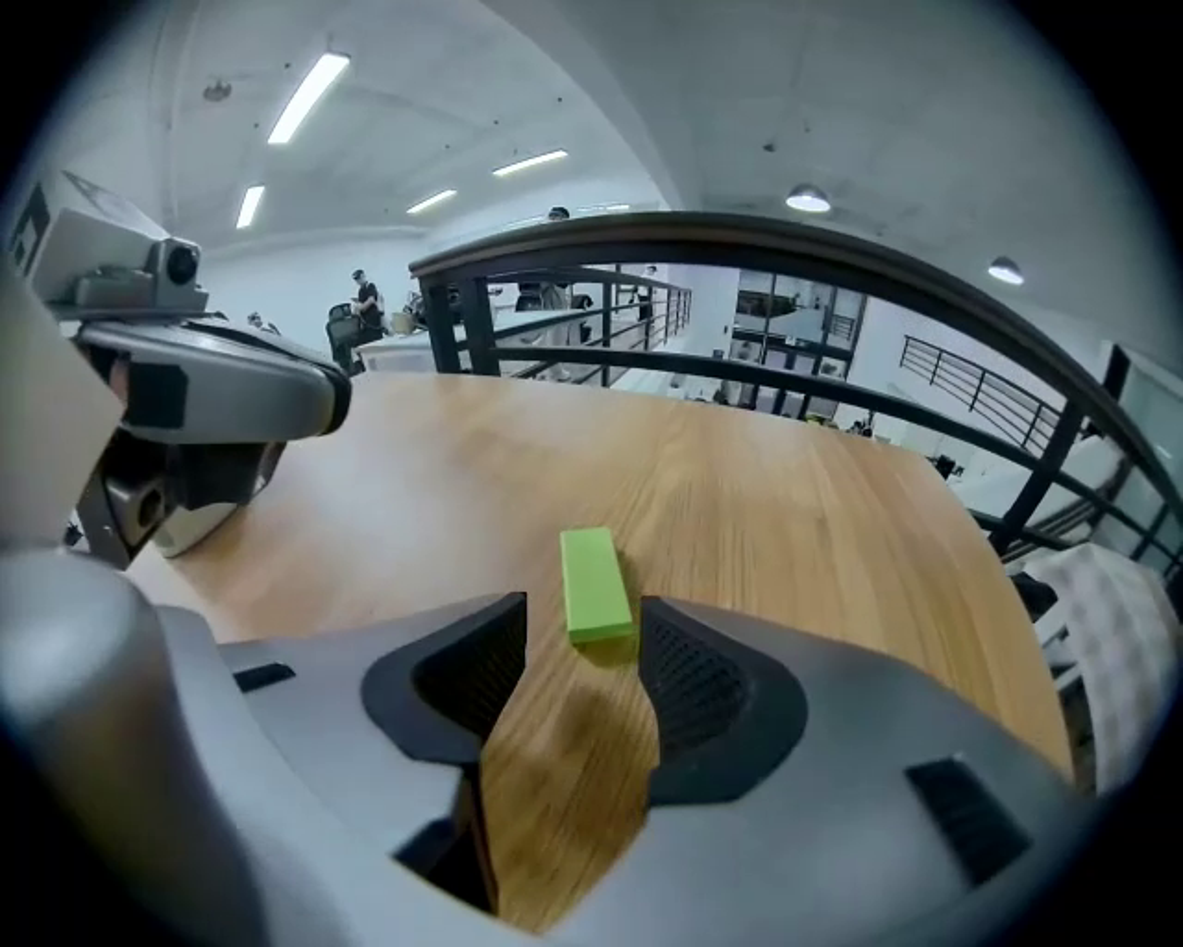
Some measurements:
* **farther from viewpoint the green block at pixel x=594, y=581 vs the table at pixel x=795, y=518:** The table.
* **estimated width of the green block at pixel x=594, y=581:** 3 centimetres.
